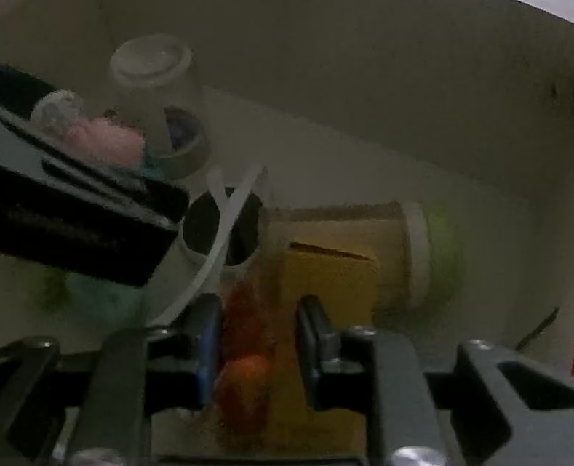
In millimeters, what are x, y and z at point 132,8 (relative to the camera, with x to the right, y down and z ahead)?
(-89, -128, 284)

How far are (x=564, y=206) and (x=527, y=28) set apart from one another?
0.07 meters

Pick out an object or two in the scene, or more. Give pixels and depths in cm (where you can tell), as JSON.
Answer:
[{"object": "small orange toy", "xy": [247, 368]}, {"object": "yellow block", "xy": [331, 277], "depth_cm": 15.7}]

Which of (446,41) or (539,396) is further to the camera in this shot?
(446,41)

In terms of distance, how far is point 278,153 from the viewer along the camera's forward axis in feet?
0.93

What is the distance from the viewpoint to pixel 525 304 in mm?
210

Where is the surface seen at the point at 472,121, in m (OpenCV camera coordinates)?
(0.089, -0.052, 0.244)

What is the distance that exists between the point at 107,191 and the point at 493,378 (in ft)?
0.33

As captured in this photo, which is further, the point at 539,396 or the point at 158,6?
the point at 158,6

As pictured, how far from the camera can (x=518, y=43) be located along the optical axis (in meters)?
0.20

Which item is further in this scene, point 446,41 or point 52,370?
point 446,41

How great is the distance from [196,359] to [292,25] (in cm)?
19.7

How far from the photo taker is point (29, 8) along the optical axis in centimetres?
24.0

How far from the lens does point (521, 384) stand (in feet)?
0.27

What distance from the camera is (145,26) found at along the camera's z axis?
293 millimetres

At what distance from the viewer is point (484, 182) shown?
10.62 inches

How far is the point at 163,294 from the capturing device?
0.773ft

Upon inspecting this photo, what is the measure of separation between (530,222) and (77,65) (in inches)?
10.60
